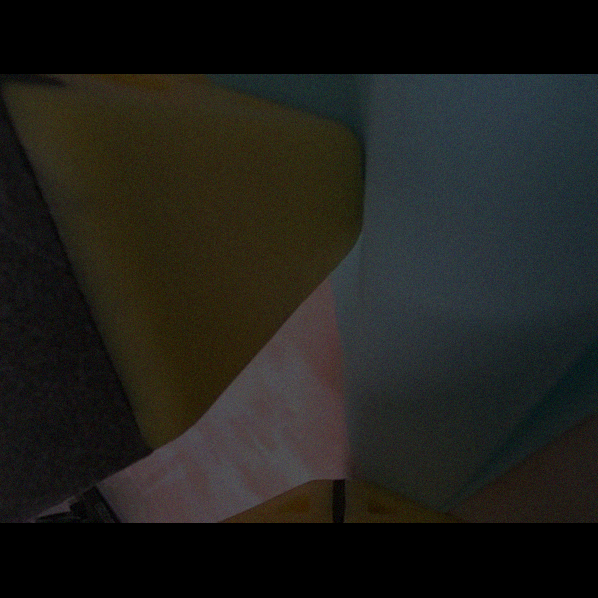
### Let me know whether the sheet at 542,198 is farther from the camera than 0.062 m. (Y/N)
N

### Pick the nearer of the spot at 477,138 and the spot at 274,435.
spot at 477,138

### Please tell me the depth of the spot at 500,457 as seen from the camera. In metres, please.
0.062

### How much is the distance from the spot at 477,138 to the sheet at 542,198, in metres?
0.009

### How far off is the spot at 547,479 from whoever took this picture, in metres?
0.057

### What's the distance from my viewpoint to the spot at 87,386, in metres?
0.047

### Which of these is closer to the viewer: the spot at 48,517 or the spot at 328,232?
spot at 328,232

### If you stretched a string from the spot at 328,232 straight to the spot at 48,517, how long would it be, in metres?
0.387

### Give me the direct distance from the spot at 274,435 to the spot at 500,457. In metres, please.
0.062

